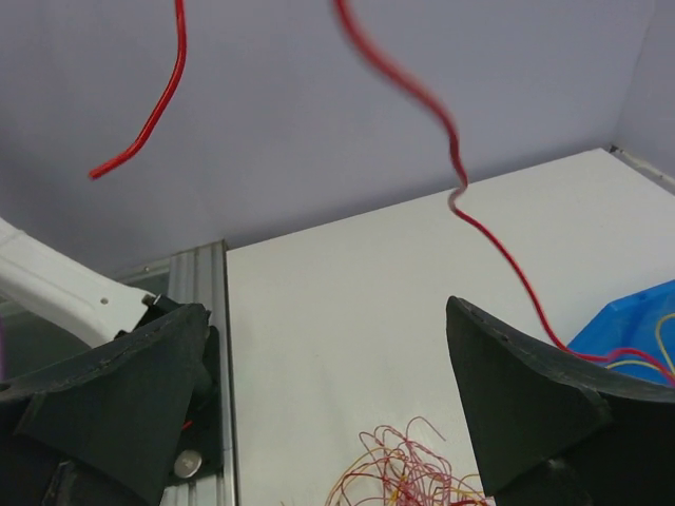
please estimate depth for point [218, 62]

537 millimeters.

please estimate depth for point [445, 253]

619 millimeters.

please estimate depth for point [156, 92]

543 millimeters.

